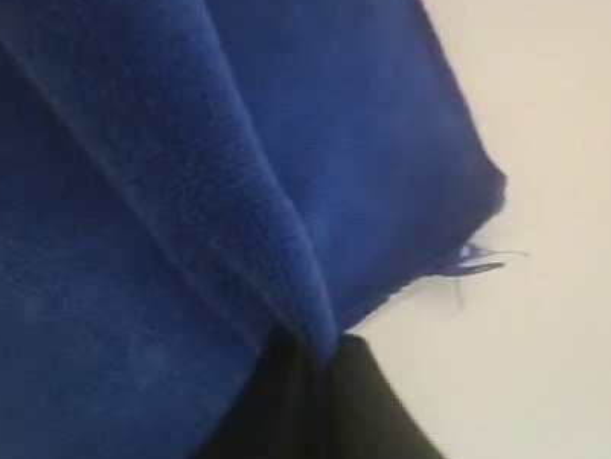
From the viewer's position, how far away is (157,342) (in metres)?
0.182

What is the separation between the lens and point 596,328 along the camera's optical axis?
31.4 centimetres

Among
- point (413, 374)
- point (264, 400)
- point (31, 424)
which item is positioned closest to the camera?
point (264, 400)

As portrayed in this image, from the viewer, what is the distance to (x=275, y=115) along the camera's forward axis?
0.736 ft

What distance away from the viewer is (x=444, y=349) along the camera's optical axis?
0.904ft

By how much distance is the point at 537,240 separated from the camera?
302 millimetres

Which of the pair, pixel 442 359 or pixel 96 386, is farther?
pixel 442 359

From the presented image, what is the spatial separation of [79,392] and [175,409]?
2.3 centimetres

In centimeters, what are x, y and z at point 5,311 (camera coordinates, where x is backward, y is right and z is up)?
(-17.9, -7.0, -1.9)

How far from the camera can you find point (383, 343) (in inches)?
10.35

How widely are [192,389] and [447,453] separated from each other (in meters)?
0.125

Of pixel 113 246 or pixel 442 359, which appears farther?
pixel 442 359

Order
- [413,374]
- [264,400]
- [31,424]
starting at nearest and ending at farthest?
[264,400]
[31,424]
[413,374]

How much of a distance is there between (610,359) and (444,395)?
8.9cm

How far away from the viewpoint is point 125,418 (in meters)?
0.183

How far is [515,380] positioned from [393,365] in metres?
0.057

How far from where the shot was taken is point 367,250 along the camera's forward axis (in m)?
0.240

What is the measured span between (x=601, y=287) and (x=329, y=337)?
236 millimetres

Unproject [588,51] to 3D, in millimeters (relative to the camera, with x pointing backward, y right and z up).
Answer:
(-324, 124, 78)

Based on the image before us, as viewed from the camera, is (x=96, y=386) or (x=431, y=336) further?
(x=431, y=336)

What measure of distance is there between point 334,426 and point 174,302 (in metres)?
0.095

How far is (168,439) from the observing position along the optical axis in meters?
0.183

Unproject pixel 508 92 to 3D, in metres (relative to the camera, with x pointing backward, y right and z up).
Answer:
(-0.299, 0.082, 0.055)
